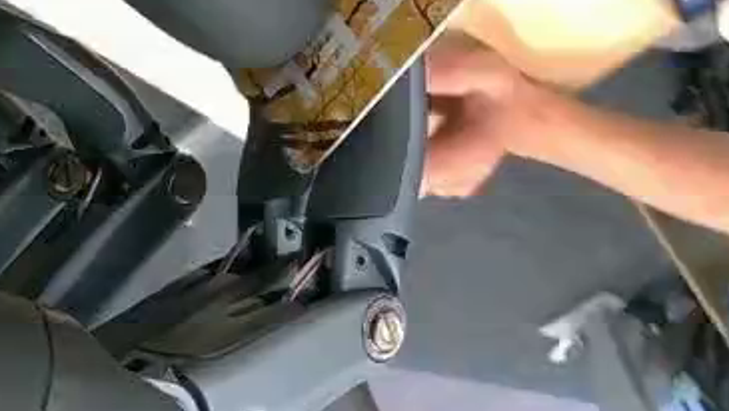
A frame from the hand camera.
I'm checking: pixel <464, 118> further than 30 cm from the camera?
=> yes
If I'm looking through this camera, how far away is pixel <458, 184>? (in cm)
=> 51.4 cm
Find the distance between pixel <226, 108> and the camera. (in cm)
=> 48.7 cm
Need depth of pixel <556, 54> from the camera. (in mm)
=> 581 mm
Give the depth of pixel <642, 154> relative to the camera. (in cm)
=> 57.1 cm
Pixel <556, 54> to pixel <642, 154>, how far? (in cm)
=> 8.6 cm
